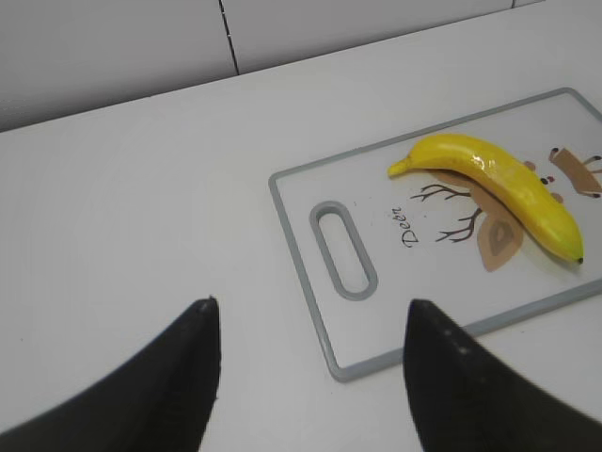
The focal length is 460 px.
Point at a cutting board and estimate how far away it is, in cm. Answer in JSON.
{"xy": [377, 242], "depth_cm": 43.6}
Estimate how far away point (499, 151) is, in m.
0.443
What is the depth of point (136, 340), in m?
0.411
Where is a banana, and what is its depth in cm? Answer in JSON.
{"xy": [468, 155], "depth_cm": 44.6}
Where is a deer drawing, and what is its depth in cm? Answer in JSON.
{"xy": [500, 234], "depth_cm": 42.7}
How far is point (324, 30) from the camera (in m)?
0.618
